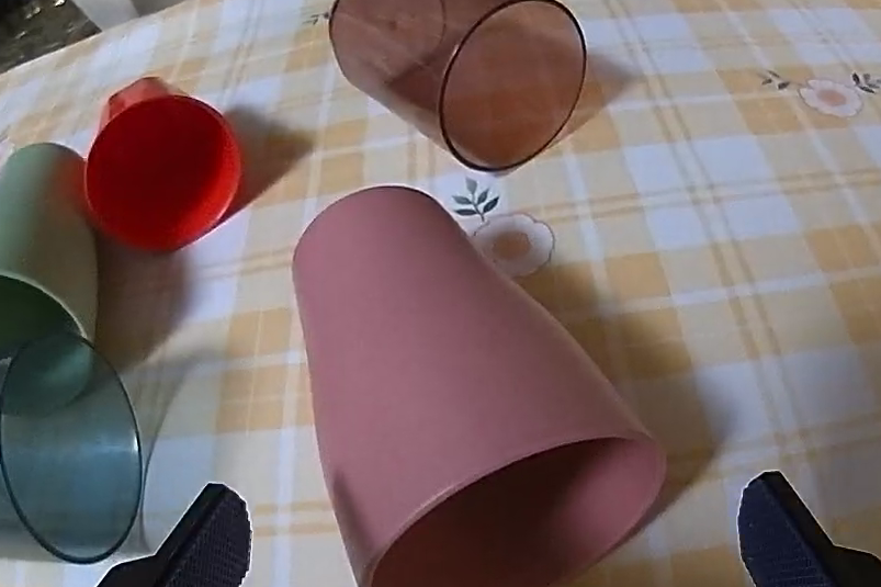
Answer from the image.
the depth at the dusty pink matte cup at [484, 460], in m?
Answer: 0.116 metres
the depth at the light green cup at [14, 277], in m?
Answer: 0.181 metres
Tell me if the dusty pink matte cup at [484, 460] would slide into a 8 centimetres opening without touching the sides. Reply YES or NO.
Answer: YES
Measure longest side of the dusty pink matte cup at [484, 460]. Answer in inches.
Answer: 4.6 inches
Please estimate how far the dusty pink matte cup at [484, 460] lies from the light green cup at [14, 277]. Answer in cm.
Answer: 17.0 centimetres
